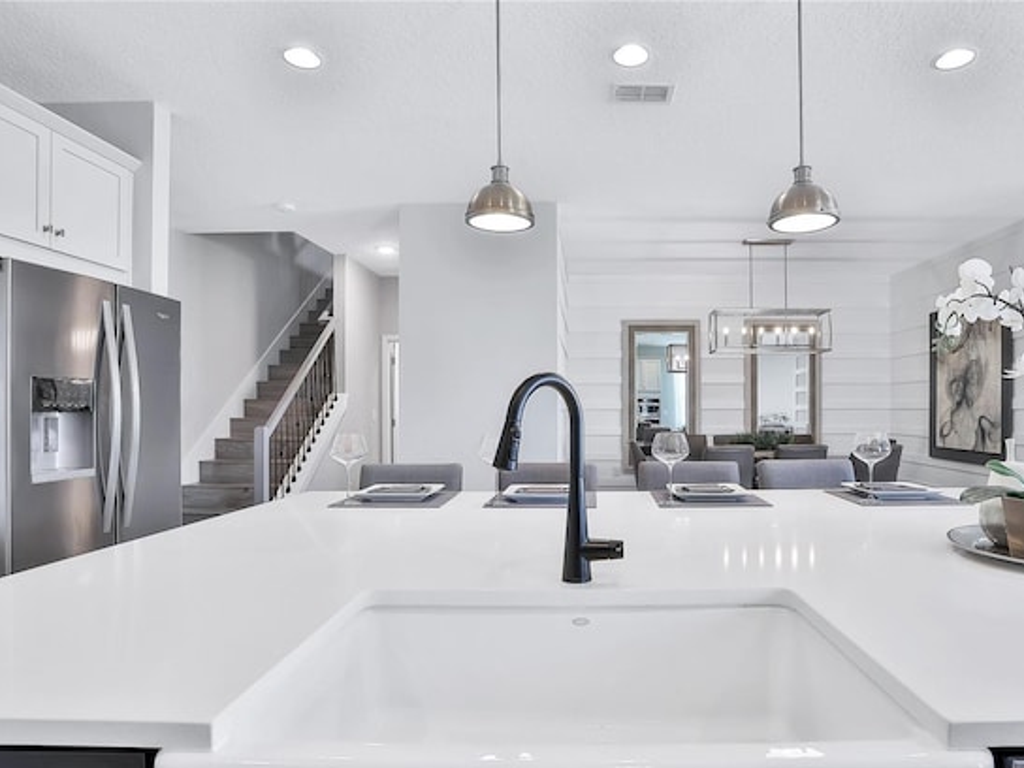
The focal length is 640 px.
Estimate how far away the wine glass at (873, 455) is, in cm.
209.6
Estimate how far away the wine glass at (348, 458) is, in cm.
205.5
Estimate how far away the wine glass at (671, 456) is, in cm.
195.9
